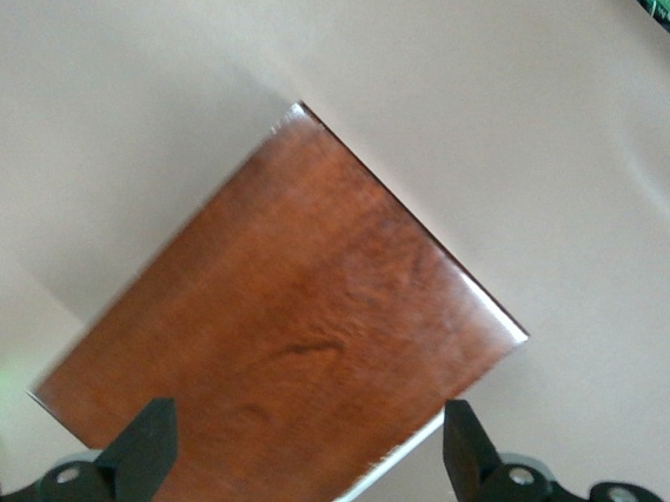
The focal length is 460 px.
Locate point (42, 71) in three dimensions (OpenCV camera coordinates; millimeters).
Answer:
(-361, -223, 561)

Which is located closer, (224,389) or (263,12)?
(224,389)

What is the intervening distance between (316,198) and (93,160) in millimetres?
371

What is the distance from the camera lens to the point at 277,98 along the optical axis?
0.55m

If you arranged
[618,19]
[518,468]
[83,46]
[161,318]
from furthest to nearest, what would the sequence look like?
[83,46], [618,19], [161,318], [518,468]

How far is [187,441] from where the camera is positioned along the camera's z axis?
39.4 centimetres

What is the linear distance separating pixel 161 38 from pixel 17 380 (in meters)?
0.50

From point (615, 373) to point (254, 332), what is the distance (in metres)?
0.48

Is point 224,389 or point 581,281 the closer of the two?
point 224,389

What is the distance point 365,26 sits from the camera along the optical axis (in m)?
0.53

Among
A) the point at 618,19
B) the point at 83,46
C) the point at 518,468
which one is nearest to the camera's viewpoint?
the point at 518,468

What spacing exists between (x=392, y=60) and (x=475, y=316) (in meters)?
0.33

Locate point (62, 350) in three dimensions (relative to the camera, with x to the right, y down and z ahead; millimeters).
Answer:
(-369, 136, 618)

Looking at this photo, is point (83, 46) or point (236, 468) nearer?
point (236, 468)

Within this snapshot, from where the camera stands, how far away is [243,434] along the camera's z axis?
38.9 centimetres

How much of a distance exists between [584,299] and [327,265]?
0.38 meters

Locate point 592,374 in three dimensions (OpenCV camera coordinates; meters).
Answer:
(0.330, 0.158, 0.577)

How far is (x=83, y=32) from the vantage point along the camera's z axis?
551 millimetres

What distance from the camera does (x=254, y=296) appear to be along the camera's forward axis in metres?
0.37

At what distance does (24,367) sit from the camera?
62.6 cm

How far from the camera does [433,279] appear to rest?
1.175 ft

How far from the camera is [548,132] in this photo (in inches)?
21.04

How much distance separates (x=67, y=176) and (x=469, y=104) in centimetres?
50.7
